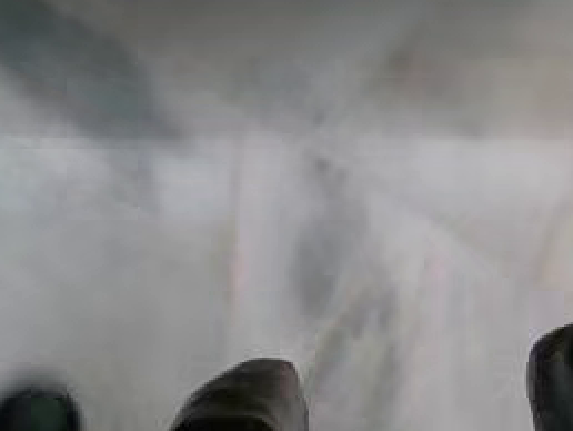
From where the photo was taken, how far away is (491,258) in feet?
2.408

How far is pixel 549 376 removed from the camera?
0.093m

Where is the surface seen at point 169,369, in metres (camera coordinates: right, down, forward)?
(-0.087, 0.115, 0.662)

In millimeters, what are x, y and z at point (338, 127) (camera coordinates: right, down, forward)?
(40, -67, 712)

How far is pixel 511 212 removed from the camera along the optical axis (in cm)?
74.3

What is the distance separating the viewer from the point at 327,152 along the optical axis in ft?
2.320

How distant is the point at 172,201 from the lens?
67.3 cm

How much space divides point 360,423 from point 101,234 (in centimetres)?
24.7

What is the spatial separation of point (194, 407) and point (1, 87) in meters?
0.611

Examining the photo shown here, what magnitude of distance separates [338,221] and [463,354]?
0.149 meters

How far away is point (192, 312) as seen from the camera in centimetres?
66.9

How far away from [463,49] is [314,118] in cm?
14.4

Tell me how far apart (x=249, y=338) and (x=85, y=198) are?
160mm

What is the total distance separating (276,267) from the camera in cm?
68.8

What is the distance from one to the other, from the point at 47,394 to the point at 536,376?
22.51 inches

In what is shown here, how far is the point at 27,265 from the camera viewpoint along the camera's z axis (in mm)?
643

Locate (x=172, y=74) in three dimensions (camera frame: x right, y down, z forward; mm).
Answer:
(-85, -103, 682)

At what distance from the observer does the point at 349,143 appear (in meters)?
0.712
